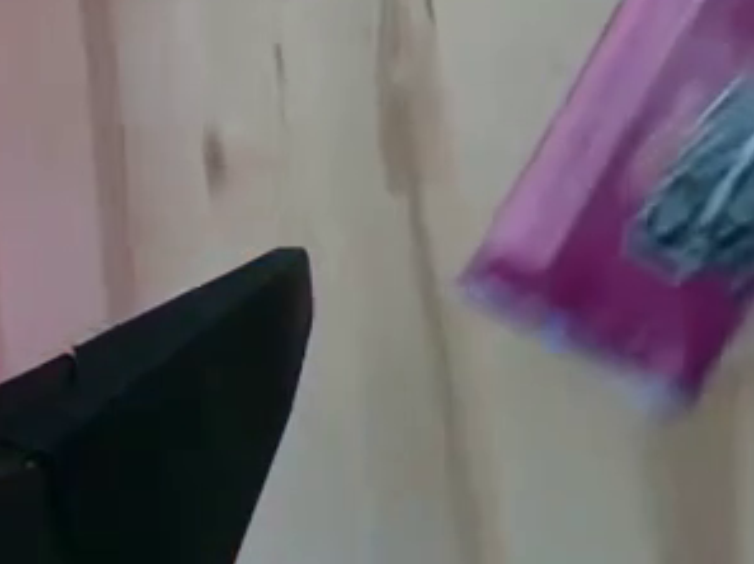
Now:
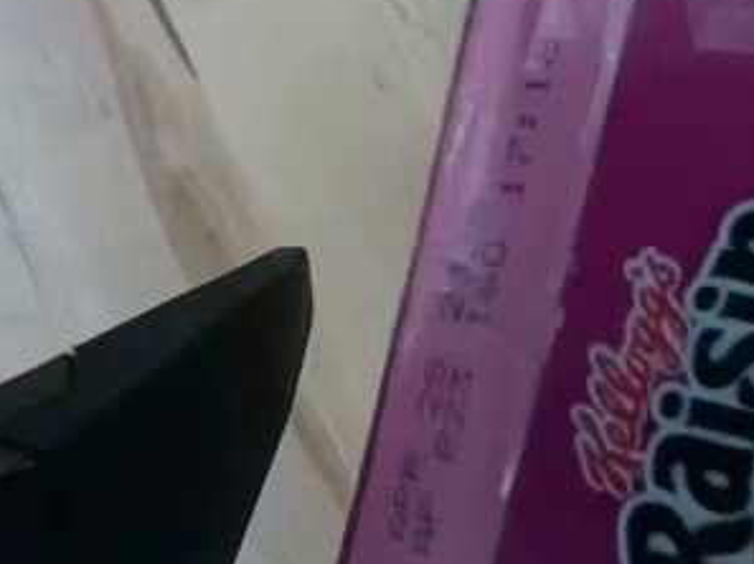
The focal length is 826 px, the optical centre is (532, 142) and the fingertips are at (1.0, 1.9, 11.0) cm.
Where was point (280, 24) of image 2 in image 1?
[500, 5]
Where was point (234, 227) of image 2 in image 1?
[425, 133]
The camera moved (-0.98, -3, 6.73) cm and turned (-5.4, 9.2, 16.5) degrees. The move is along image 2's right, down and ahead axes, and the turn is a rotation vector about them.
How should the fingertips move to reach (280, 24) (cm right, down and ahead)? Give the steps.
Same point in image 1: (500, 5)
Lens distortion: small
With the camera's turn undone = (500, 5) rotated by (5.4, -9.2, -16.5) degrees = (314, -45)
Shift in y = -45 - 24 = -69 px
Pixels from centre = -45 - 142 = -187 px
Depth = (focal length * move down - pixels from centre * move ahead) / shift = (826 * (-3) - (-187) * 6.73) / (-69) = (-2478 - (-1258.51)) / (-69) = -1219.49 / (-69) = 17.7 cm
Right of the camera = (x - centre x) * depth / focal length = (280 - 532) * 17.7 / 826 = -5.4 cm
Down from the camera = (y - centre y) * depth / focal length = (24 - 142) * 17.7 / 826 = -2.5 cm
From the fingertips = (right, down, depth) - fingertips = (-5.4, -2.5, 17.7) - (1.0, 1.9, 11.0) = (-6.4, -4.4, 6.7) cm
If I closed now, would that point be between the fingertips? no
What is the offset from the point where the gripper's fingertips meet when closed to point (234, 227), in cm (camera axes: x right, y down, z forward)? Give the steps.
Same point in image 1: (425, 133)
Lens distortion: small
With the camera's turn undone = (425, 133) rotated by (5.4, -9.2, -16.5) degrees = (278, 106)
Shift in y = 106 - 227 = -121 px
Pixels from centre = 106 - 142 = -36 px
Depth = (focal length * move down - pixels from centre * move ahead) / shift = (826 * (-3) - (-36) * 6.73) / (-121) = (-2478 - (-242.28)) / (-121) = -2235.72 / (-121) = 18.5 cm
Right of the camera = (x - centre x) * depth / focal length = (234 - 532) * 18.5 / 826 = -6.7 cm
Down from the camera = (y - centre y) * depth / focal length = (227 - 142) * 18.5 / 826 = 1.9 cm
From the fingertips = (right, down, depth) - fingertips = (-6.7, 1.9, 18.5) - (1.0, 1.9, 11.0) = (-7.7, 0.0, 7.5) cm
If I closed now, would that point be between the fingertips? no
